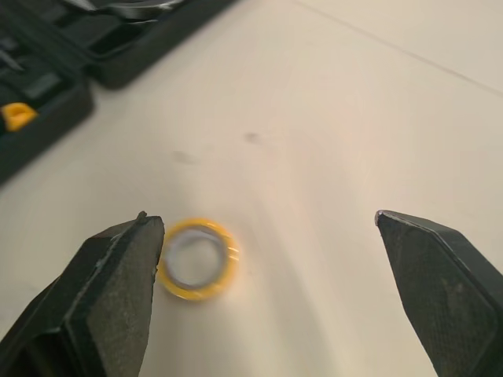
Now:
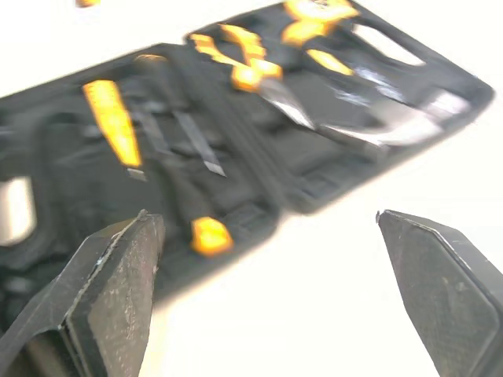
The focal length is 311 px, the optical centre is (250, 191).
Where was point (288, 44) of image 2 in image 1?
out of view
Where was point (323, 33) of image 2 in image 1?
out of view
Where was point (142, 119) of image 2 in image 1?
out of view
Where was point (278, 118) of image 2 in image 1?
[63, 10]
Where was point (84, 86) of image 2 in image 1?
out of view
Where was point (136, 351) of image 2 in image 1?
on the gripper
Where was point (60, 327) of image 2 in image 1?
on the gripper
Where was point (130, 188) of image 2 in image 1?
out of view
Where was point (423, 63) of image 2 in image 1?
out of view
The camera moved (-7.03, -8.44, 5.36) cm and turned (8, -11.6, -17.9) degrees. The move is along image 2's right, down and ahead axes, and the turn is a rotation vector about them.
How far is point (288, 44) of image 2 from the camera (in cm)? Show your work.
Same point in image 1: out of view, so can't triangulate
Depth by eye ~ 28.6 cm
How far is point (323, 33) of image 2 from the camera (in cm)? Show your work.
Same point in image 1: out of view, so can't triangulate
Depth by eye ~ 29.5 cm
